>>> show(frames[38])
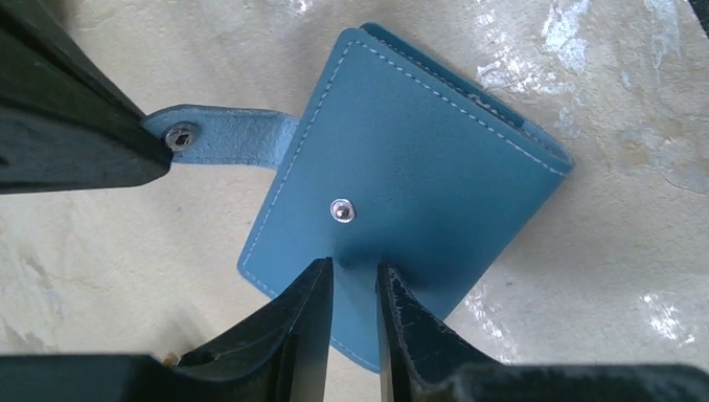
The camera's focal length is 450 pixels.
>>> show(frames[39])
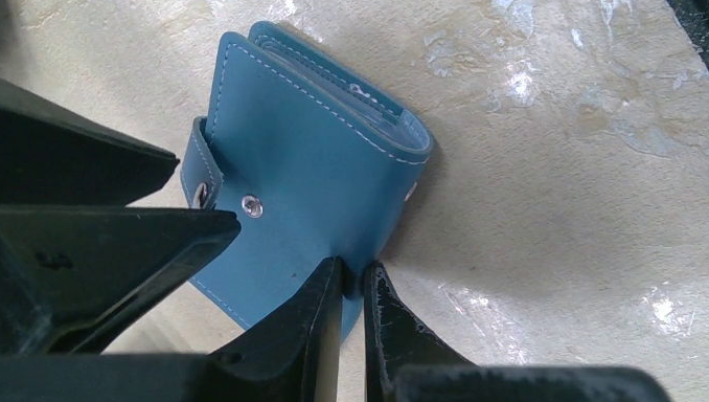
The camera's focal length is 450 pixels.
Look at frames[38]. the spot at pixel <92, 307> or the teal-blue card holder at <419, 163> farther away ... the spot at pixel <92, 307>
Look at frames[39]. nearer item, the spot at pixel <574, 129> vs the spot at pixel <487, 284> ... the spot at pixel <574, 129>
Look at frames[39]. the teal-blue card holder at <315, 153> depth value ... 13.7 centimeters
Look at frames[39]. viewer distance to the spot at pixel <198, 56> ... 16.8 centimeters
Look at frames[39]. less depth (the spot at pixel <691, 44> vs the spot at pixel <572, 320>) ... the spot at pixel <691, 44>
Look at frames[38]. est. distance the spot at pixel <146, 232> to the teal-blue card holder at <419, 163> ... 16.3 centimeters
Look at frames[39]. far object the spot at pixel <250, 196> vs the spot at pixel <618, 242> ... the spot at pixel <250, 196>
